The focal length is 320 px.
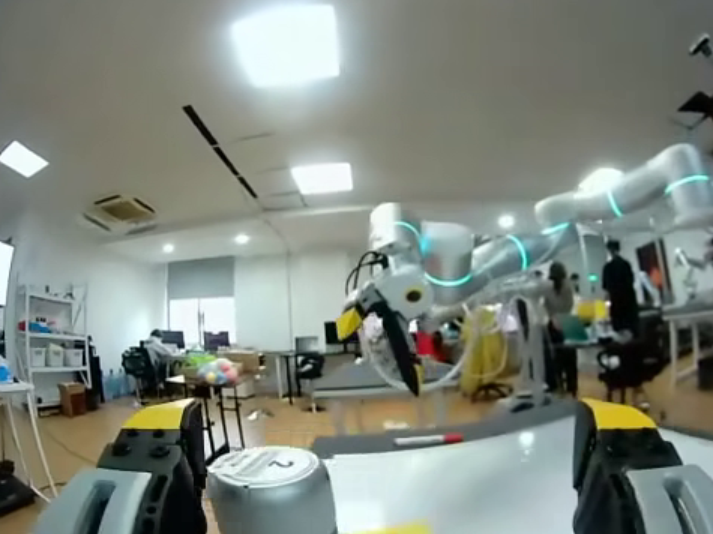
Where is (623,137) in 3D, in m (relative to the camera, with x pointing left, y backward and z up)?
(-2.780, -2.268, 1.420)

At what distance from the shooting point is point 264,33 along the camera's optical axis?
4.478 ft

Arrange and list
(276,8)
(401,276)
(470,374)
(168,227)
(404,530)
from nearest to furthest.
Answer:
(404,530) < (401,276) < (276,8) < (470,374) < (168,227)

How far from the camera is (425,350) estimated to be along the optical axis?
4021mm

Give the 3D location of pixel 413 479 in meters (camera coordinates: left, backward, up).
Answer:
(-0.080, -0.411, -0.333)

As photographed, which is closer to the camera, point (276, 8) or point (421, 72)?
point (276, 8)

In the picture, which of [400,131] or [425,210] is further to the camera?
[425,210]

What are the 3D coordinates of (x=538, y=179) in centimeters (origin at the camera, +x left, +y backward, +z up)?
(-221.9, -336.5, 110.7)

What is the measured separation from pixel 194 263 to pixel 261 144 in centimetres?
337.3

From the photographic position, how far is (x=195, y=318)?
190.79 inches

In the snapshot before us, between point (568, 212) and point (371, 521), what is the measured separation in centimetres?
74.2

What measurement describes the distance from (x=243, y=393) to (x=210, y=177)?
3.20m

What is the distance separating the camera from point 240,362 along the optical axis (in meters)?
2.41

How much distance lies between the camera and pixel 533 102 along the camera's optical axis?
205.9 centimetres

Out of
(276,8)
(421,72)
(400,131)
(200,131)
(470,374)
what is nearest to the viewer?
(276,8)

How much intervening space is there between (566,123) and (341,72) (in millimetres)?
2069

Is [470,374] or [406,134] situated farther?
[470,374]

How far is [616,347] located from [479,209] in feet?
9.85

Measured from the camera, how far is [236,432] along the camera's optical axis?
2641mm

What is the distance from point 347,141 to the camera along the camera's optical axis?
2695mm

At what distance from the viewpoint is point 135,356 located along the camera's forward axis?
3764 mm

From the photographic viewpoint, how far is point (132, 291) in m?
4.35

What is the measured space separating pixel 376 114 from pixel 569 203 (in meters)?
2.04
